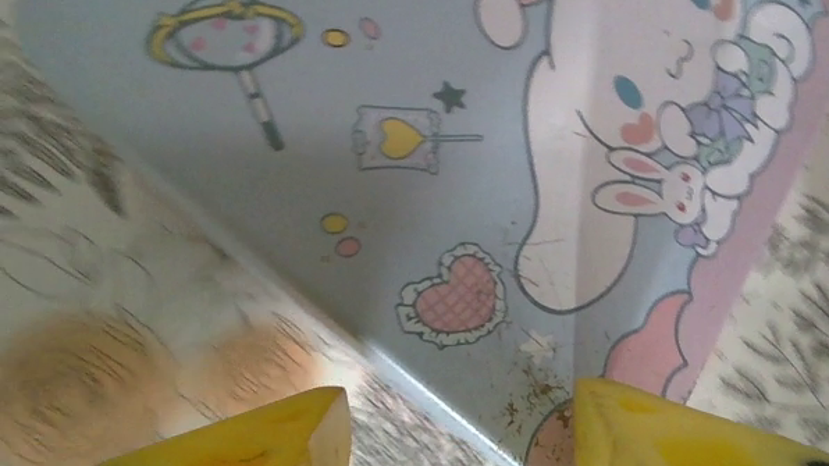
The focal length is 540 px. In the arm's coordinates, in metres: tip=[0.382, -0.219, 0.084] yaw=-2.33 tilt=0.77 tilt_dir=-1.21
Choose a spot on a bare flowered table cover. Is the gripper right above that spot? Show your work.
Bare flowered table cover: at (109, 280)
Where the gripper would land: (460, 410)
Error right in the image ~ -0.067 m
Error up in the image ~ 0.027 m
Image right, in the arm's axes = (cos(yaw), sin(yaw)) = (cos(-2.33), sin(-2.33)) = (-0.688, -0.725)
Image up, in the arm's axes = (-sin(yaw), cos(yaw)) = (0.725, -0.688)
Move = error right * image right + error up * image up = -0.067 * (-0.688, -0.725) + 0.027 * (0.725, -0.688) = (0.066, 0.030) m
Target = tip + move = (0.382, -0.219) + (0.066, 0.030) = (0.448, -0.189) m
Length of the move = sqrt(0.066**2 + 0.030**2) = 0.072 m
Lined up (within 0.02 m)? 0.072 >= 0.02, so no
